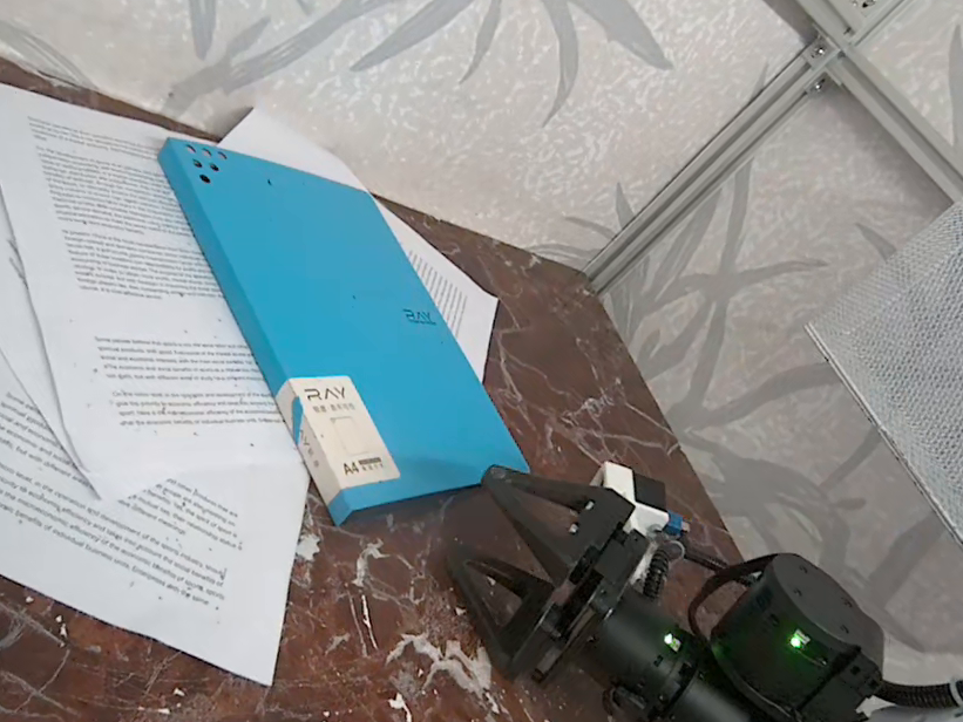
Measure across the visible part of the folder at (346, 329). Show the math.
Physical size ~ 30.5 cm
Edges: (258, 158), (431, 493)
Size in pixels = sqrt((431 - 258)**2 + (493 - 158)**2) = 377 px
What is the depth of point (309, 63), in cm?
70.0
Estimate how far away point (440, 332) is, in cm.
69.9
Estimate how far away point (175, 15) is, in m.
0.62
